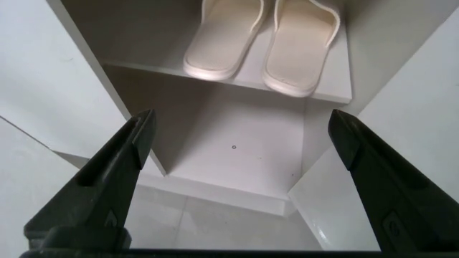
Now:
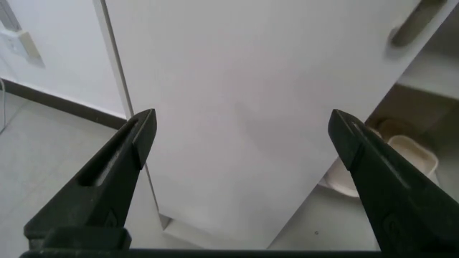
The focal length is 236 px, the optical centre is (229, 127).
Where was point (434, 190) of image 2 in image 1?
on the gripper
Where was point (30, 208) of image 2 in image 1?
out of view
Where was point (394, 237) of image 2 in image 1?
on the gripper
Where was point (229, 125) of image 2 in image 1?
out of view
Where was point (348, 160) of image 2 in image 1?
on the gripper
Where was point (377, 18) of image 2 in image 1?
out of view
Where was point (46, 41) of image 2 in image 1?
out of view
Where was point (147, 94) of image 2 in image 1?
out of view
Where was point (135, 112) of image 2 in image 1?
out of view
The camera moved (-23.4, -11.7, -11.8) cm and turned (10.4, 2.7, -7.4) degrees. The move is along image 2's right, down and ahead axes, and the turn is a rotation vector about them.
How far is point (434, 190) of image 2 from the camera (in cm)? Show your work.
Same point in image 1: it moves with the camera, so can't triangulate
Depth: about 7.5 cm
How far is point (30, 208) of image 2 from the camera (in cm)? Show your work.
Same point in image 1: out of view, so can't triangulate
Depth: about 68.0 cm
